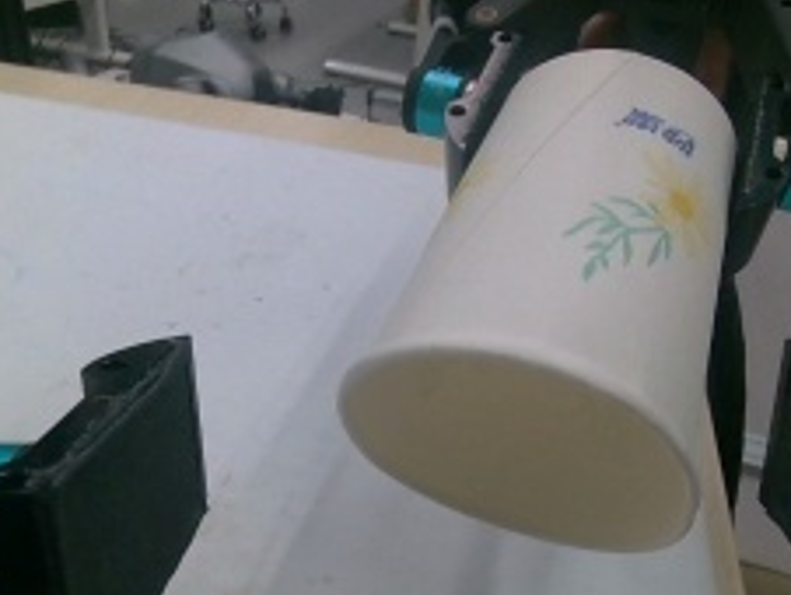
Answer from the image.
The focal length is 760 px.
To fit around the white paper cup located at <523, 397>, the fingers should spread 2.0 in.
The depth of the white paper cup located at <523, 397> is 4.3 in.
From one end to the other, the white paper cup located at <523, 397> is roughly 3.5 in.
